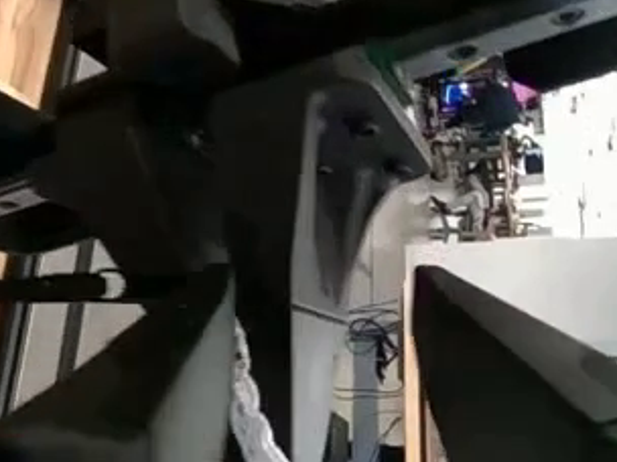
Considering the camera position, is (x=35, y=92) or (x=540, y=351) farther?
(x=35, y=92)

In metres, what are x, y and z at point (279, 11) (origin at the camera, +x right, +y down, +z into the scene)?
(-0.006, -0.044, 0.129)

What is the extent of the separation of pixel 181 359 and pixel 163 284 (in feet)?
0.18

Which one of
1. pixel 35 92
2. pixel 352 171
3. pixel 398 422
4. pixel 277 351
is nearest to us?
pixel 277 351

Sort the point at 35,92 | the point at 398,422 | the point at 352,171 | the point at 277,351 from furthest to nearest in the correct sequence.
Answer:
the point at 398,422
the point at 35,92
the point at 352,171
the point at 277,351

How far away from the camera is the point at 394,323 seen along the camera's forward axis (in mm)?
2653

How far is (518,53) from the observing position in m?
0.15

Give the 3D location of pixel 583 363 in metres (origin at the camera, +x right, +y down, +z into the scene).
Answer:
(0.029, 0.014, 0.074)

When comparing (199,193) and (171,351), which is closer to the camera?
(171,351)

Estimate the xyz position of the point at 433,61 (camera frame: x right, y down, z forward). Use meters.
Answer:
(0.025, -0.035, 0.135)

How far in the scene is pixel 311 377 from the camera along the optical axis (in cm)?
12.4

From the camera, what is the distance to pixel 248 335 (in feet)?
0.39

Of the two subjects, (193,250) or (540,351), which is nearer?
(540,351)

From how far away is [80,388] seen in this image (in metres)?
0.07

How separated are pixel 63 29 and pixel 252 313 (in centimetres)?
58.5

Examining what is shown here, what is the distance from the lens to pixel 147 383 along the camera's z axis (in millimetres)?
66

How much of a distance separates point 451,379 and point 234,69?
0.07m

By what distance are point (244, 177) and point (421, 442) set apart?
90.63 inches

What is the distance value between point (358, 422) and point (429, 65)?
8.447ft

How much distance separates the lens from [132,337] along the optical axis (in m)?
0.08

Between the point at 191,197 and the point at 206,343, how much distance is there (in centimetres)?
5.6

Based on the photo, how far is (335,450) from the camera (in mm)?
2367

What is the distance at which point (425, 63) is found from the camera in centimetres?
13.5
